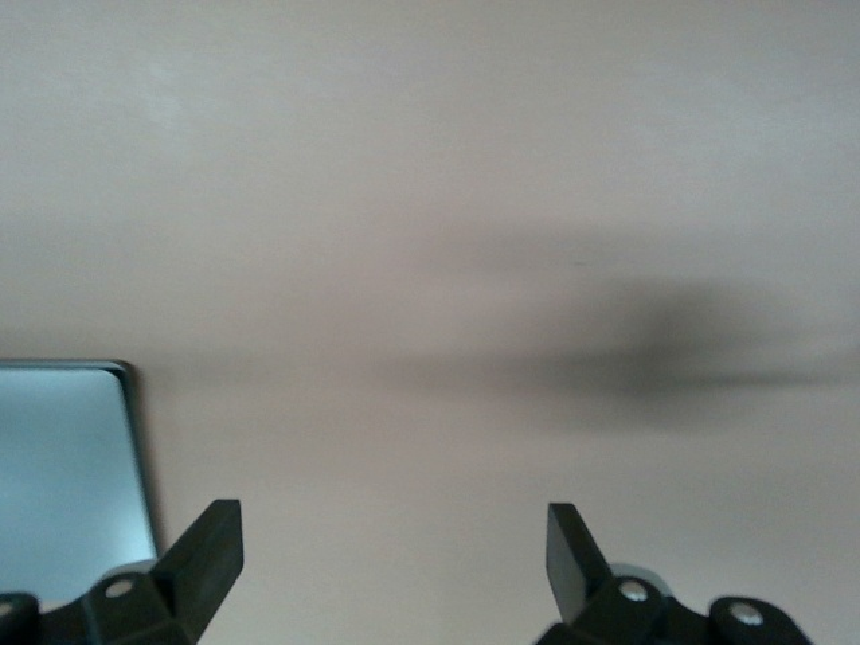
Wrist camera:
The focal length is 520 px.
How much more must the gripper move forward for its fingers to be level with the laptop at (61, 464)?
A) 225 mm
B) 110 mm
A
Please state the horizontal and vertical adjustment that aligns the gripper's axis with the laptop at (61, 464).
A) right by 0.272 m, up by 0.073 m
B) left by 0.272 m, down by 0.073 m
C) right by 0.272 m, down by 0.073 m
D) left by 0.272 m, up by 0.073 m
B
